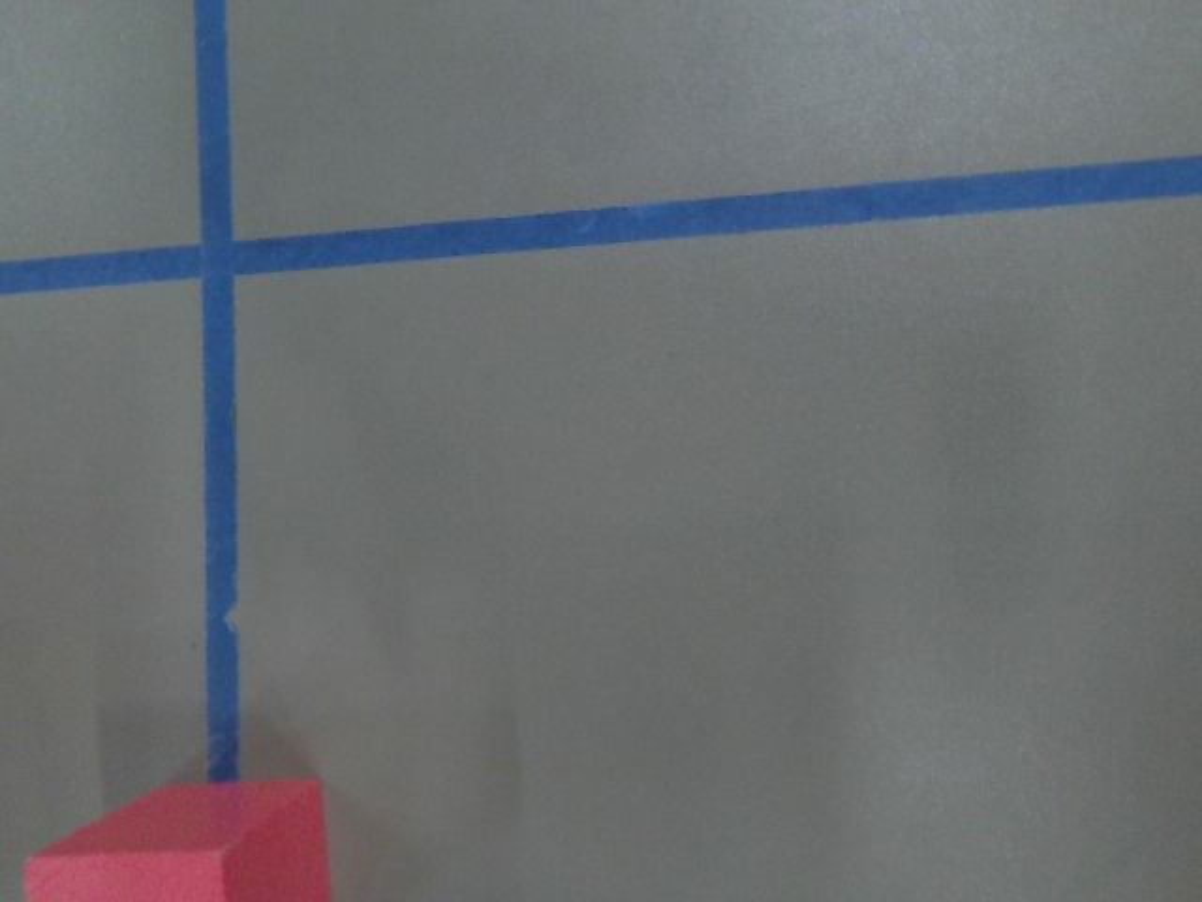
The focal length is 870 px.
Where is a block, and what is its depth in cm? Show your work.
Position in the image: (211, 840)
Edge pixels: (61, 840), (325, 840)
Size in pixels = 325 - 61 = 264 px
True size ≈ 6.5 cm
Distance from the camera = focal length × true size / size in pixels = 870 × 6.5 / 264 = 21.4 cm
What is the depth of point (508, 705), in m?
0.24
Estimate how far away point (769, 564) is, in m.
0.23
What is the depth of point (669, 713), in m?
0.23
